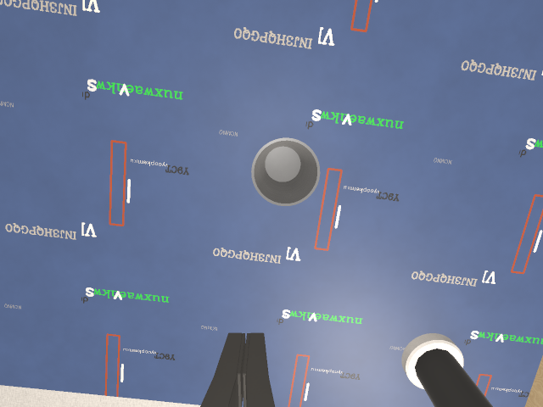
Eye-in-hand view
Find out if the cup at column 285, row 171 is farther than 0.6 m from the camera
Answer:
No
Is the spot at column 116, row 352 out past 0.89 m from the camera?
Answer:
No
So how far away from us is the spot at column 186, row 210 in this picture in m? No need to be exact.
Answer:
0.49
